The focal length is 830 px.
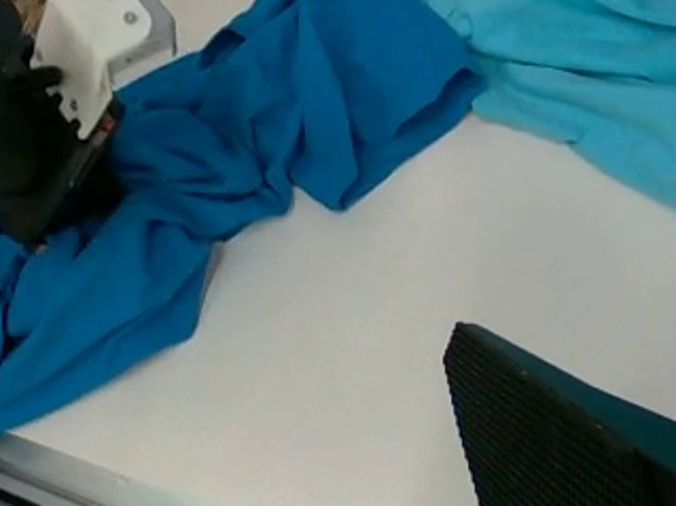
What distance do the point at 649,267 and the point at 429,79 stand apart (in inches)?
6.14

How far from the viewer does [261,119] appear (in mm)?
518

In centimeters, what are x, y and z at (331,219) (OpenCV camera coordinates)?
(-0.6, -2.1, 52.2)

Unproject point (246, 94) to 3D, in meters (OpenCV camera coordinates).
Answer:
(-0.059, -0.101, 0.522)

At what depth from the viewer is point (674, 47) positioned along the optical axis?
469 mm

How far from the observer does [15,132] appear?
38.8cm

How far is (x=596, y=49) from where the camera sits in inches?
18.90

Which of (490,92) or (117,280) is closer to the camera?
(117,280)

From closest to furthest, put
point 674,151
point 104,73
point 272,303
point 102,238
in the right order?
point 104,73, point 674,151, point 102,238, point 272,303

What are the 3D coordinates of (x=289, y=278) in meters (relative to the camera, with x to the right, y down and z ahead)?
(-0.031, 0.015, 0.515)

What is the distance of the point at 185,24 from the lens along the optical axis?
63.6 cm

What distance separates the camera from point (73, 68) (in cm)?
38.6

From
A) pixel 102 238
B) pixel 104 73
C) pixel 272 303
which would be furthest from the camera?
pixel 272 303

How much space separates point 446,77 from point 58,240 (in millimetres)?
247

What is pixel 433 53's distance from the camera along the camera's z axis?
1.647ft

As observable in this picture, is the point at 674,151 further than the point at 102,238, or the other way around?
the point at 102,238

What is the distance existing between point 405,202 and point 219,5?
24.1 cm

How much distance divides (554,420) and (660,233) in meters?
0.377

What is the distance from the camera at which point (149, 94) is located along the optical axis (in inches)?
22.62

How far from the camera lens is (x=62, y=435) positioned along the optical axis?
0.523 metres

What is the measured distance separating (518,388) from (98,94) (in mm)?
317

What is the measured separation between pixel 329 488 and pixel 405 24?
0.919ft

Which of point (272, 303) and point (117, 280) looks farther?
point (272, 303)
